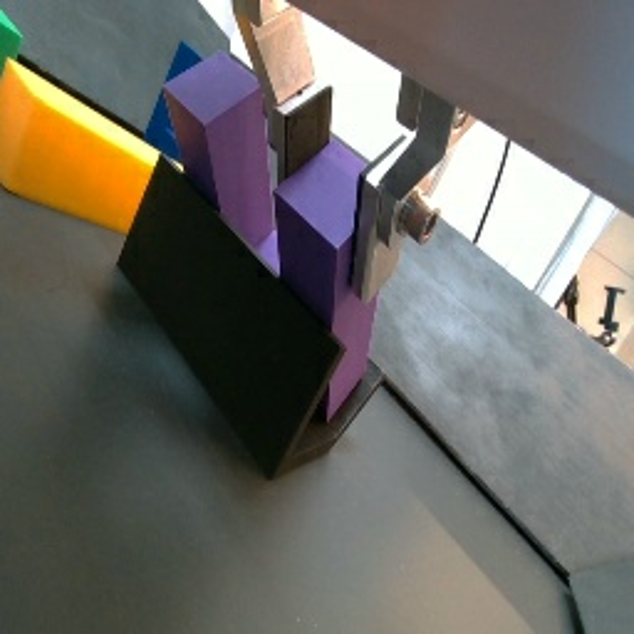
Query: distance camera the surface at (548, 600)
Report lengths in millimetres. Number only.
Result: 249
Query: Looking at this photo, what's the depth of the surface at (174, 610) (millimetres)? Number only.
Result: 90
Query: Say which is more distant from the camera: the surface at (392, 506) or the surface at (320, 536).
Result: surface at (392, 506)
